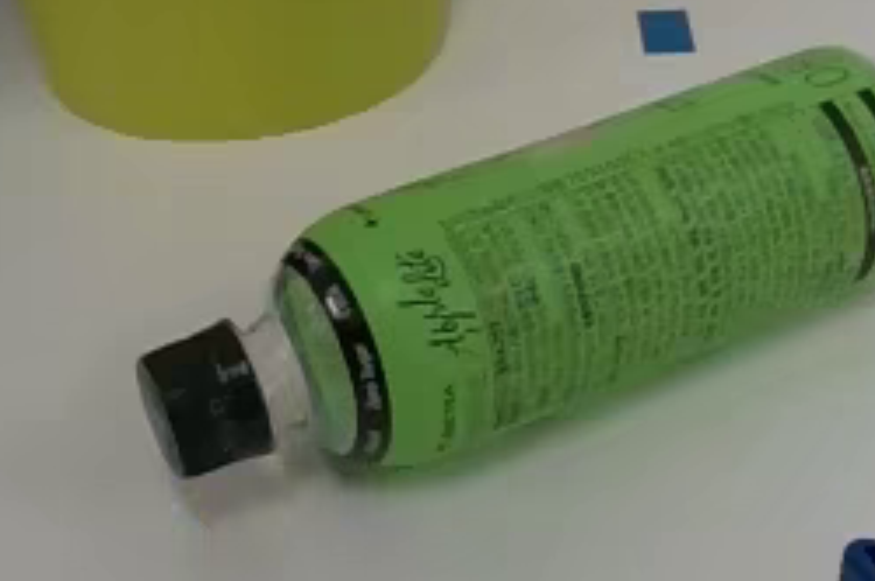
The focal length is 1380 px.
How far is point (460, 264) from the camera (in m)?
0.306
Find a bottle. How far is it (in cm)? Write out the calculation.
Pixel: (463, 309)
Edges: (498, 159), (584, 400)
Span in the image = √((584 - 498)² + (400 - 159)²) = 256 px
Physical span ≈ 6.0 cm
Depth = focal length × physical span / span in the image = 1380 × 6.0 / 256 = 32.3 cm
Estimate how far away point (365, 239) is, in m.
0.308
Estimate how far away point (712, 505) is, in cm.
31.4
